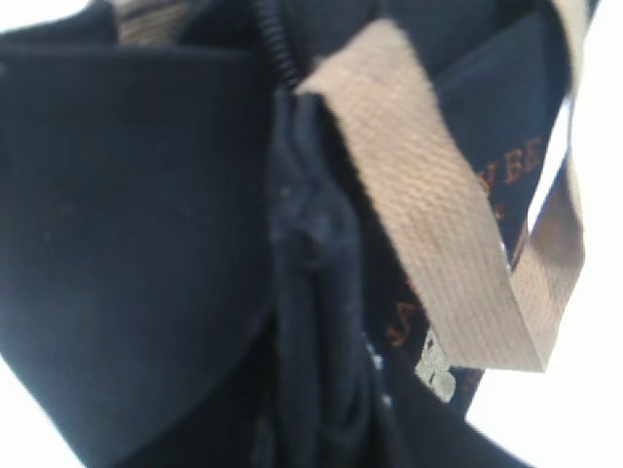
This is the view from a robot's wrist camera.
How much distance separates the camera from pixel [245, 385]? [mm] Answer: about 83 millimeters
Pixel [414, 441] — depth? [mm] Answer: about 68 millimeters
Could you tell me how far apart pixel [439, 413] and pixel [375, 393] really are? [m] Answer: about 0.011 meters
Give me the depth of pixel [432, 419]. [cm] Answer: about 7.4 centimeters
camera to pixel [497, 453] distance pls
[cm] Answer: about 6.5 centimeters
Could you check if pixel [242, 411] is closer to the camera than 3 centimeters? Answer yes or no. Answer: no
